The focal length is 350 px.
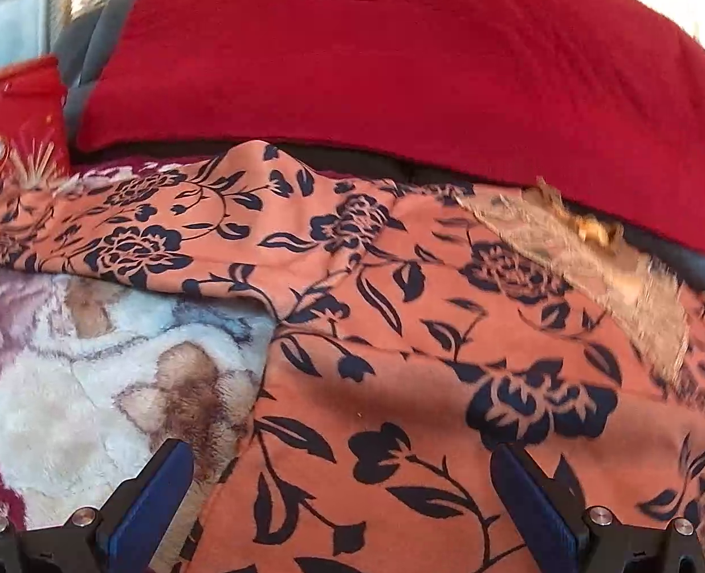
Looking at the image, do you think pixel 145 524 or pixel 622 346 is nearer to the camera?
pixel 145 524

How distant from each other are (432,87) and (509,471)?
1.339 ft

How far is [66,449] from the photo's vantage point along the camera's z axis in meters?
0.11

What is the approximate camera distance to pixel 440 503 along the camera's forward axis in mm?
110

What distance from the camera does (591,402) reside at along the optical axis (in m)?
0.13

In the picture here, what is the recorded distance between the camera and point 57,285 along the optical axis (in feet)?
0.62

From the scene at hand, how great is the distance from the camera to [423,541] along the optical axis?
9.7 centimetres

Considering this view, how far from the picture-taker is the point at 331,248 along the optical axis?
0.23 meters

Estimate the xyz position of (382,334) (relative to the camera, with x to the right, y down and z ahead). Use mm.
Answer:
(16, 25, 179)

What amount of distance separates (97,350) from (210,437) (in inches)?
3.56

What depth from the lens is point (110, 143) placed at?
16.93 inches

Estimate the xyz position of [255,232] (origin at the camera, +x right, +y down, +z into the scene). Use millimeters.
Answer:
(-63, -36, 223)

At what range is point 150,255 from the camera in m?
0.20

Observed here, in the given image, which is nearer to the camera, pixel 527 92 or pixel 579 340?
pixel 579 340

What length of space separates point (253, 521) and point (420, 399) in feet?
0.28

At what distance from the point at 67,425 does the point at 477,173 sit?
1.422 ft

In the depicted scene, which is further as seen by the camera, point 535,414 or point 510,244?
point 510,244
